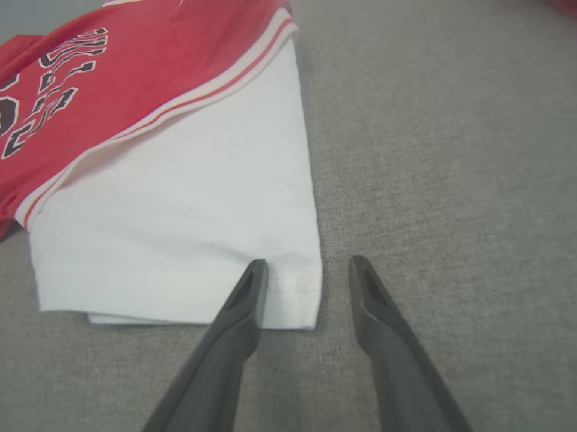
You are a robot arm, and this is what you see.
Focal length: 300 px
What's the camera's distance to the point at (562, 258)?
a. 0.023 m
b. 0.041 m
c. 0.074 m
c. 0.074 m
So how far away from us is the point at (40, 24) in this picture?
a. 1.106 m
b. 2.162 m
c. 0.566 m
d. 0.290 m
c. 0.566 m
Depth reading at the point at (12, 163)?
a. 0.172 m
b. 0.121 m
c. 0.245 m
a. 0.172 m
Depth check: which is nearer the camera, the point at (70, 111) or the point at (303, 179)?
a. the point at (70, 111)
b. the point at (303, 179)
b. the point at (303, 179)
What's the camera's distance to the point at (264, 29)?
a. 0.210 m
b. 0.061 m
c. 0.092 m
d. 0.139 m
d. 0.139 m
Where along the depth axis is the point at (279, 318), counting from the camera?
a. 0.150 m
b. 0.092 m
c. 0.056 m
b. 0.092 m
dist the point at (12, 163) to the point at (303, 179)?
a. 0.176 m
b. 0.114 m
a. 0.176 m
